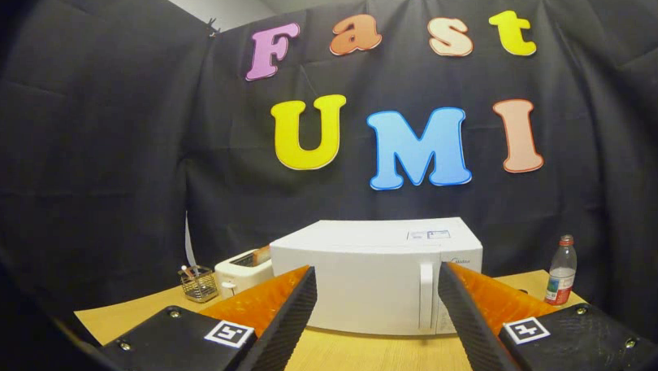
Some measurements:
The camera is separated from point (222, 169) by 109 cm.
Checking point (244, 15) against point (352, 128), the one with less depth is point (352, 128).
Looking at point (255, 194) and point (418, 210), the one further back is point (255, 194).
The estimated depth of point (203, 33) from the camera is 118 cm.
The range from the camera to point (533, 51) is 71 cm.
A string stretched from point (203, 33) to point (418, 210) would measure 154 cm.
distance from point (244, 15) to point (255, 194) is roughly 224 cm
